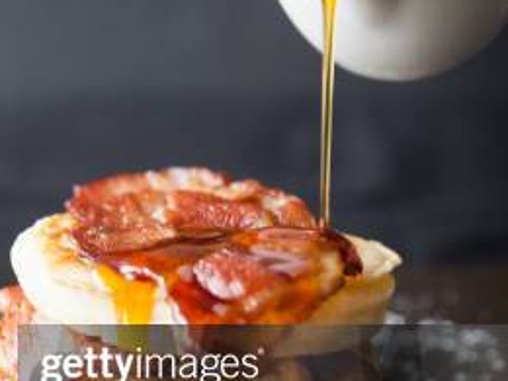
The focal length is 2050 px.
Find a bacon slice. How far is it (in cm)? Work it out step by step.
Pixel: (174, 210)
Endpoints: (71, 213), (301, 202)
Size in pixels = √((301 − 71)² + (213 − 202)²) = 230 px
Real size ≈ 6.0 cm
Distance = focal length × real size / size in pixels = 2050 × 6.0 / 230 = 53.5 cm
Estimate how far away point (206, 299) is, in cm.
48.4
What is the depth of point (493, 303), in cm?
68.2
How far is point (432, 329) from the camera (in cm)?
65.3
